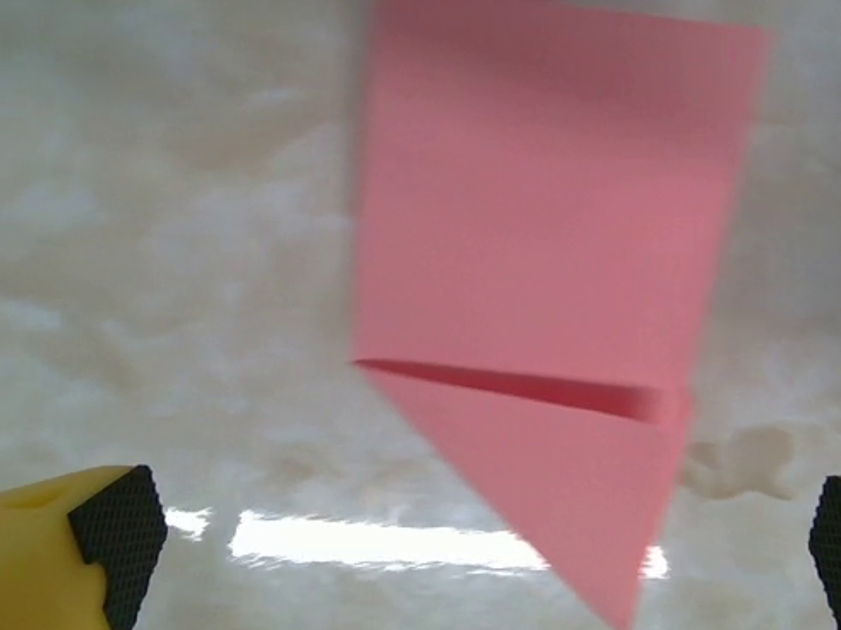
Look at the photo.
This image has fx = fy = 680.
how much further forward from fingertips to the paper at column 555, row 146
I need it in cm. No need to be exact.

11 centimeters forward.

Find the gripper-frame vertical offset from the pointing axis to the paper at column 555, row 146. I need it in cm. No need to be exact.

2 centimeters up.

